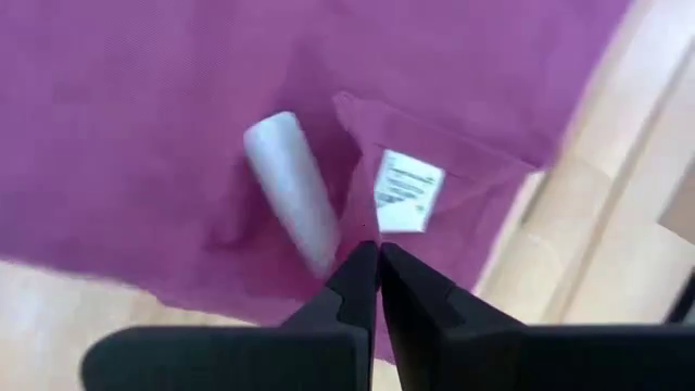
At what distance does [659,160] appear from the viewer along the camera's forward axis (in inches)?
7.56

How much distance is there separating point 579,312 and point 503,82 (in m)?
0.143

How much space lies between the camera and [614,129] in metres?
0.178

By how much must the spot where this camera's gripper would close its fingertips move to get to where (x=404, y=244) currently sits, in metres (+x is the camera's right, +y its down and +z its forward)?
(0.013, 0.001, 0.042)

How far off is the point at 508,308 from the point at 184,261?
160 mm

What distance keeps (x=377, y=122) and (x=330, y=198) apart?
35 mm

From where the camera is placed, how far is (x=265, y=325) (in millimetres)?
147

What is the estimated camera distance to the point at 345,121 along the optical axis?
5.39 inches

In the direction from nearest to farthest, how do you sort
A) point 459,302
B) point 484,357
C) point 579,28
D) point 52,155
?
1. point 484,357
2. point 459,302
3. point 52,155
4. point 579,28

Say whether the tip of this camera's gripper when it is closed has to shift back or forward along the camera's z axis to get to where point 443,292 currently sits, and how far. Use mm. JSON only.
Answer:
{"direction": "back", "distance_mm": 38}

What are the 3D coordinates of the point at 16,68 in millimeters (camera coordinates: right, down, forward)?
(-102, -40, 107)

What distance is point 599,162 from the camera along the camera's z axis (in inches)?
7.08

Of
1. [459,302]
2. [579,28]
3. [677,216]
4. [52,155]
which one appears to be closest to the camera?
[459,302]

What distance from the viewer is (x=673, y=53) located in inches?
6.99

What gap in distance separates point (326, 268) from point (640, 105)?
181mm

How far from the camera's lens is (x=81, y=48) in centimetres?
11.0

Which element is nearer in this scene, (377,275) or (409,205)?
(377,275)

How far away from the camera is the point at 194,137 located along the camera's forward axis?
0.126 m

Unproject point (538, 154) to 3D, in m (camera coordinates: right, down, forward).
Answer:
(0.088, -0.021, 0.164)

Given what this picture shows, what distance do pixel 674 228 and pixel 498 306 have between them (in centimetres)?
12.5

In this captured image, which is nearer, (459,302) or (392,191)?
(459,302)

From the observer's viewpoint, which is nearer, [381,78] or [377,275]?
[377,275]

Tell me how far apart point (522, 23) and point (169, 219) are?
164 mm

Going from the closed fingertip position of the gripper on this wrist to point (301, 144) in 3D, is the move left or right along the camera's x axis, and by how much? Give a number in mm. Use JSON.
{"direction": "left", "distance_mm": 28}

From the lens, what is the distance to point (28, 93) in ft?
0.357

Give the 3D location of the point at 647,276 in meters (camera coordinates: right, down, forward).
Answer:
(0.181, 0.047, 0.211)

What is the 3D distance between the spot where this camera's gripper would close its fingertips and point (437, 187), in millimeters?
52
